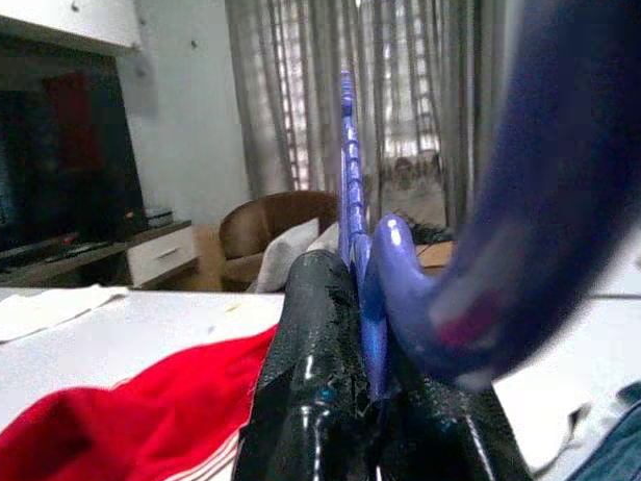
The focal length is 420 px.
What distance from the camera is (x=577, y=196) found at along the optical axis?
67 millimetres

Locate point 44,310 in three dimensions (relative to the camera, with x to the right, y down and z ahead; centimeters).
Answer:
(-57.4, 14.6, 87.8)

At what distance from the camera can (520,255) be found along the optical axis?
0.069 meters

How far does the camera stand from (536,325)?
7.0cm

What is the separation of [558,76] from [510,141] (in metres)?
0.012

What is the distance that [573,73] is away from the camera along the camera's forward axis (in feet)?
0.213

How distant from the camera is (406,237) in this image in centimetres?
7.9

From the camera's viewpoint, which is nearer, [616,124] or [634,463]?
[616,124]

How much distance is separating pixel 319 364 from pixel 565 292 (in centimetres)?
4.2

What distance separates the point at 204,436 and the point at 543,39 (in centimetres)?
35.5

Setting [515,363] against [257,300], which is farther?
[257,300]

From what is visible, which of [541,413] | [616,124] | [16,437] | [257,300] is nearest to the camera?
[616,124]

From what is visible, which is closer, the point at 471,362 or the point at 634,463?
the point at 471,362

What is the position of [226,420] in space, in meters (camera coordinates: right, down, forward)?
(-0.078, 0.149, 0.350)

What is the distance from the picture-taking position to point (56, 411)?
28.5 centimetres

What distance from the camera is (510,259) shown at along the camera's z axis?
6.9 centimetres

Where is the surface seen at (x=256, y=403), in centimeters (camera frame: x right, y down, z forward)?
(-0.9, 2.4, 6.2)

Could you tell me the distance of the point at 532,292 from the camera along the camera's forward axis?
0.226ft

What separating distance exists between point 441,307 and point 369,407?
20mm

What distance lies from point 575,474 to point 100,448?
344mm

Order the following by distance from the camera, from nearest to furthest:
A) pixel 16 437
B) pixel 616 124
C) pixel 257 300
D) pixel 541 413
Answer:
pixel 616 124
pixel 16 437
pixel 541 413
pixel 257 300

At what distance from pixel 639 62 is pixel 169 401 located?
0.364 m

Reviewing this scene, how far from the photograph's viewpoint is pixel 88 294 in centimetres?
96.0
